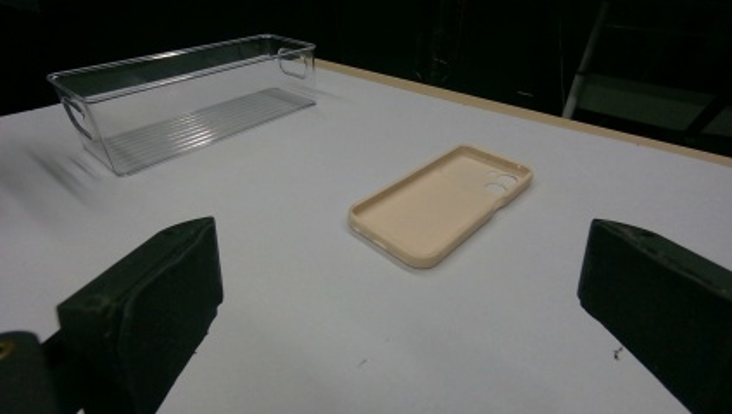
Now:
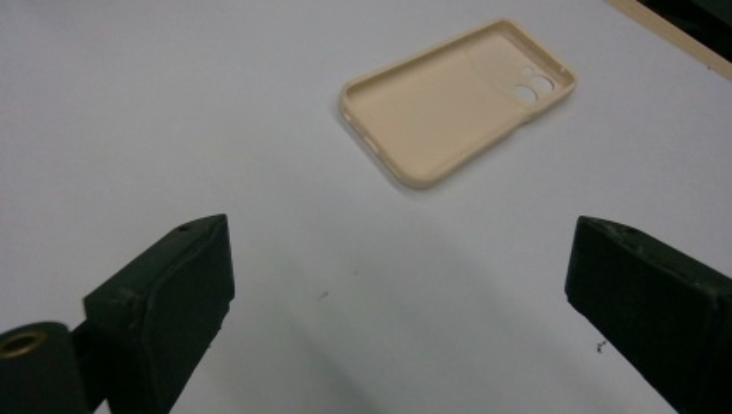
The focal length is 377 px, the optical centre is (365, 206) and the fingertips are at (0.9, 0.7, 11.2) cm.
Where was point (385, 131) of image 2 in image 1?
[389, 232]
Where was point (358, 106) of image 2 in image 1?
[364, 219]
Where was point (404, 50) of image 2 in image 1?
[392, 178]
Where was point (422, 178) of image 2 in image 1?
[427, 256]
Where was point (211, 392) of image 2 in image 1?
out of view
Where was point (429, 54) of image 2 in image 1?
[411, 176]
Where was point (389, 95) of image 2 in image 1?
[387, 208]
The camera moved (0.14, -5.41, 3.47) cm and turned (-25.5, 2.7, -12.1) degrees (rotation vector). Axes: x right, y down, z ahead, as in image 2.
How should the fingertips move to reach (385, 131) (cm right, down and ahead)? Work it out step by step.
In image 1: (389, 232)
Lens distortion: small
With the camera's turn undone = (389, 232) rotated by (25.5, -2.7, 12.1) degrees = (384, 62)
Shift in y = 62 - 131 = -69 px
Pixels from centre = 62 - 206 = -144 px
Depth = (focal length * move down - pixels from centre * move ahead) / shift = (377 * (-5.41) - (-144) * 3.47) / (-69) = (-2039.57 - (-499.68)) / (-69) = -1539.89 / (-69) = 22.3 cm
Right of the camera = (x - centre x) * depth / focal length = (385 - 365) * 22.3 / 377 = 1.2 cm
Down from the camera = (y - centre y) * depth / focal length = (131 - 206) * 22.3 / 377 = -4.4 cm
Offset = (right, down, depth) - fingertips = (1.2, -4.4, 22.3) - (0.9, 0.7, 11.2) = (0.3, -5.1, 11.1) cm
Between the fingers? no
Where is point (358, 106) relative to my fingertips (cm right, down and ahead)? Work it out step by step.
In image 1: (364, 219)
Lens distortion: small
With the camera's turn undone = (364, 219) rotated by (25.5, -2.7, 12.1) degrees = (361, 41)
Shift in y = 41 - 106 = -65 px
Pixels from centre = 41 - 206 = -165 px
Depth = (focal length * move down - pixels from centre * move ahead) / shift = (377 * (-5.41) - (-165) * 3.47) / (-65) = (-2039.57 - (-572.55)) / (-65) = -1467.02 / (-65) = 22.6 cm
Right of the camera = (x - centre x) * depth / focal length = (358 - 365) * 22.6 / 377 = -0.4 cm
Down from the camera = (y - centre y) * depth / focal length = (106 - 206) * 22.6 / 377 = -6.0 cm
Offset = (right, down, depth) - fingertips = (-0.4, -6.0, 22.6) - (0.9, 0.7, 11.2) = (-1.3, -6.7, 11.4) cm
Between the fingers? no
